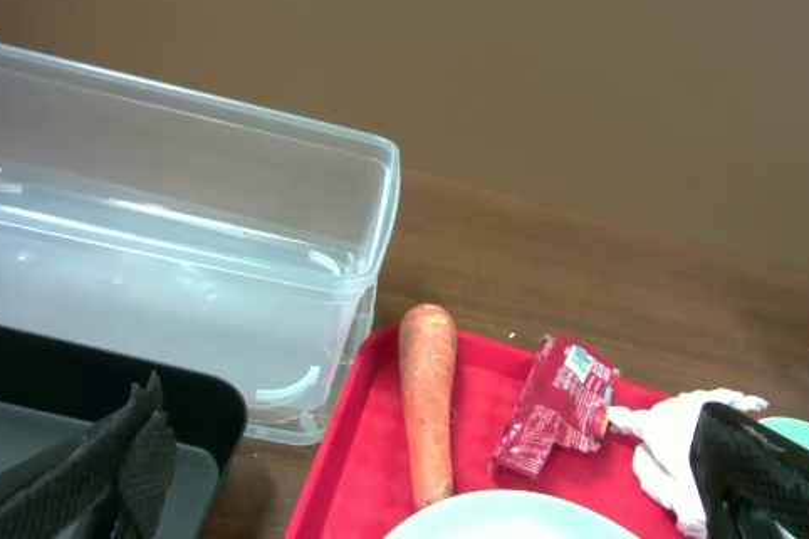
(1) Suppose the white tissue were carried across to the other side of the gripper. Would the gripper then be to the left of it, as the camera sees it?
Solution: no
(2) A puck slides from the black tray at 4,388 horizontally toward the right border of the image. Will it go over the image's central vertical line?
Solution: yes
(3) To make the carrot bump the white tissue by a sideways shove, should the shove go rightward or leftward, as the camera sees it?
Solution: rightward
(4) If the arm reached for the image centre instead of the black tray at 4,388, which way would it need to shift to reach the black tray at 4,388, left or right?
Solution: left
